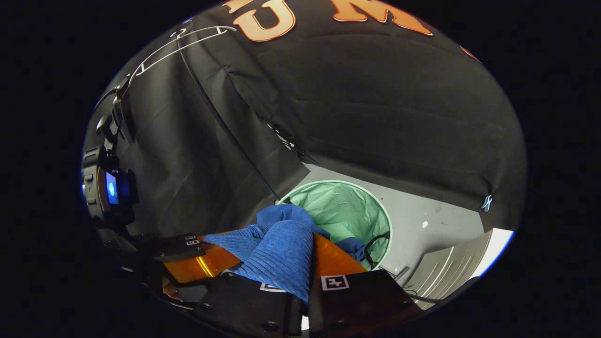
The z-distance from the camera to the surface at (388, 167) is 0.77 m.
From the viewpoint of this photo, the surface at (410, 96) is 0.36 m away.
Measured from the camera, the surface at (189, 100) is 0.56 m away.
The camera sees the surface at (399, 119) at a depth of 0.48 m.
In the real scene, the surface at (219, 130) and the surface at (174, 184) are separated by 0.51 m, point to point.
